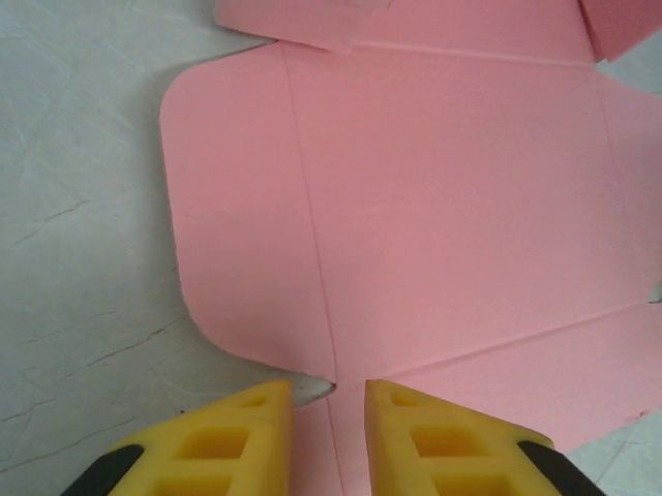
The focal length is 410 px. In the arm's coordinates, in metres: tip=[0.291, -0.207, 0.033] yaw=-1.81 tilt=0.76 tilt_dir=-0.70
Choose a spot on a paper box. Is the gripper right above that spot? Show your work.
Paper box: pixel (445, 207)
Where the gripper would land: (305, 394)
Error right in the picture ≈ 0.047 m
Error up in the picture ≈ 0.056 m
Picture right, in the arm's axes = (cos(yaw), sin(yaw)) = (cos(-1.81), sin(-1.81)) = (-0.237, -0.972)
Picture up, in the arm's axes = (-sin(yaw), cos(yaw)) = (0.972, -0.237)
Move = error right × picture right + error up × picture up = 0.047 × (-0.237, -0.972) + 0.056 × (0.972, -0.237) = (0.043, -0.059) m
Goal = tip + move = (0.291, -0.207) + (0.043, -0.059) = (0.334, -0.266) m
Length of the move = √(0.043² + (-0.059)²) = 0.073 m
Lined up (within 0.02 m)? 0.073 ≥ 0.02, so no
